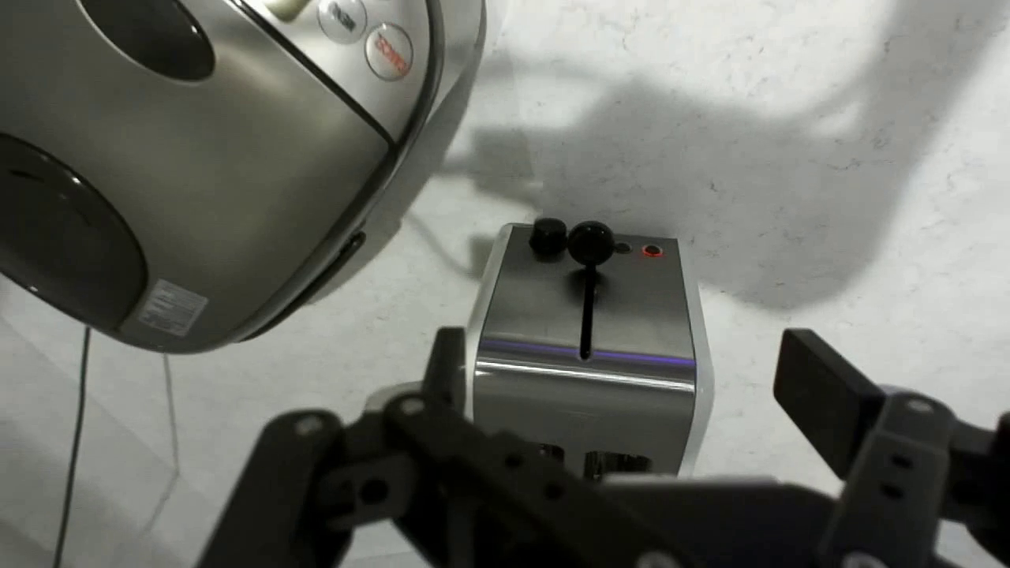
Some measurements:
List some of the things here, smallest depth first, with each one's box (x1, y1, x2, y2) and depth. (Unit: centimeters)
1. silver rice cooker: [0, 0, 483, 353]; 26.5 cm
2. silver toaster: [465, 219, 714, 479]; 36.2 cm

